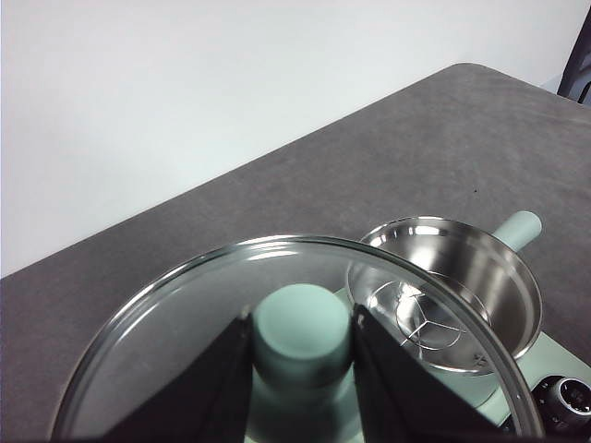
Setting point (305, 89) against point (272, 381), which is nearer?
point (272, 381)

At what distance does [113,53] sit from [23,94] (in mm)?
105

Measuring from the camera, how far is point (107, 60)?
18.94 inches

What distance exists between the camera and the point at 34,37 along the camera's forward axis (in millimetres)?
426

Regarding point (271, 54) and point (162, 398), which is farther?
point (271, 54)

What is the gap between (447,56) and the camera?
89.8 cm

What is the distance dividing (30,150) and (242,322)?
1.602ft

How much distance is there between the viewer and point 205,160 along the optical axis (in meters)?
0.65

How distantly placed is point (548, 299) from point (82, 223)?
60.6 centimetres

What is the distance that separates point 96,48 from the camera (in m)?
0.47

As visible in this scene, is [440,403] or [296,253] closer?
[440,403]

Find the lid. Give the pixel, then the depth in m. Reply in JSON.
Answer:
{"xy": [165, 333], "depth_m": 0.171}

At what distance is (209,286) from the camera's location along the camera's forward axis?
0.18 metres

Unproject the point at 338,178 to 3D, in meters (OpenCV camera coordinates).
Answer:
(0.058, -0.069, 0.669)

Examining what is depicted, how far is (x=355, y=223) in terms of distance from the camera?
59.9cm

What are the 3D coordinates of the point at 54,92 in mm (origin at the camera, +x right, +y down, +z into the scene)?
(-274, -143, 466)

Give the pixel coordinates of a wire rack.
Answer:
[430, 323]

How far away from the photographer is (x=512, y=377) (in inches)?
5.84

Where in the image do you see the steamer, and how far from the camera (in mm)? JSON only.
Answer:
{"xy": [463, 267], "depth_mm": 382}

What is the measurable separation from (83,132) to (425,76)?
0.67 m
